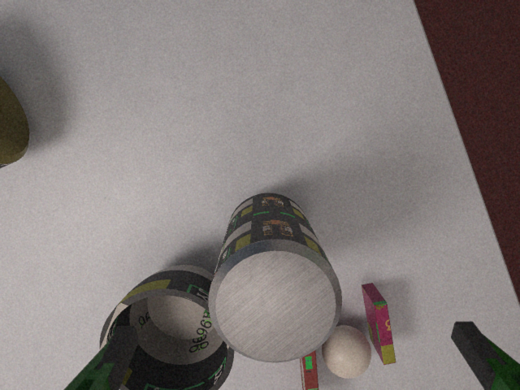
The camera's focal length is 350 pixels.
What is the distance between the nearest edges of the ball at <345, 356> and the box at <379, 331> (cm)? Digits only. 0.5
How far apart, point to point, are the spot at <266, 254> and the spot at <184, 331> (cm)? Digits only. 17.5
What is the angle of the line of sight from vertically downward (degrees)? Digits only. 12
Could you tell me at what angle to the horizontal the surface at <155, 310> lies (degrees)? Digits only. 0
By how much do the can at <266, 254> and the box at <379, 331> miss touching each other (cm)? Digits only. 5.9
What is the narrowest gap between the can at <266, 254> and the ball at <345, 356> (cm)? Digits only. 6.3
